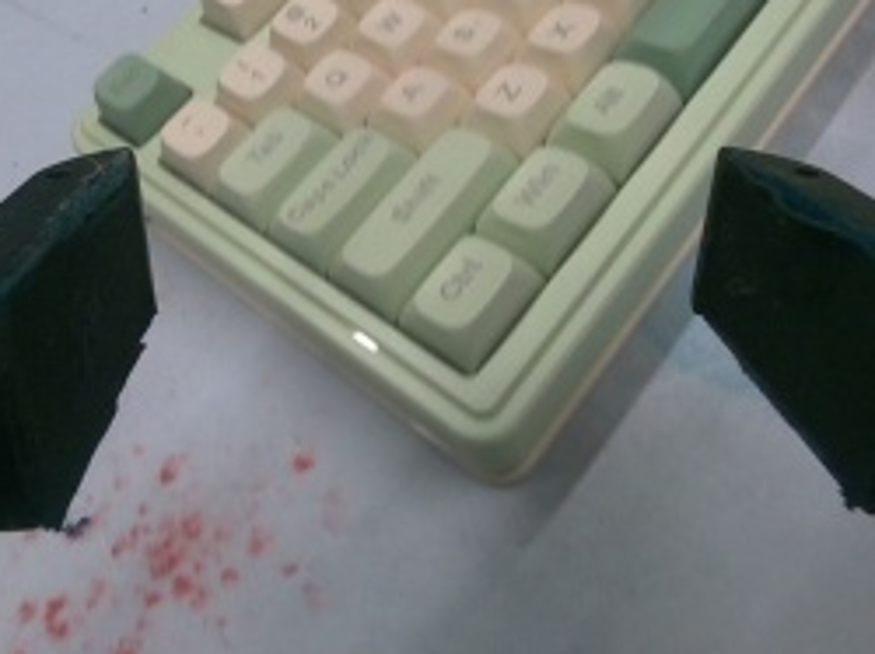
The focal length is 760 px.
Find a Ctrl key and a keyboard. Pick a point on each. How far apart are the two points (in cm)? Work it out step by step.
Ctrl key: at (470, 302), depth: about 13.3 cm
Keyboard: at (537, 8), depth: about 16.8 cm
Difference across the image: about 6.5 cm
Depth difference = 16.8 - 13.3 = 3.5 cm
Total distance = sqrt(difference across the image^2 + depth difference^2) = sqrt(6.5^2 + 3.5^2) = 7.4 cm
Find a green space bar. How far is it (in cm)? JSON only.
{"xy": [687, 29], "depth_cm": 15.0}
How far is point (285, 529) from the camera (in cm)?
15.2
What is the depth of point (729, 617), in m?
0.121
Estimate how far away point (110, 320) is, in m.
0.093
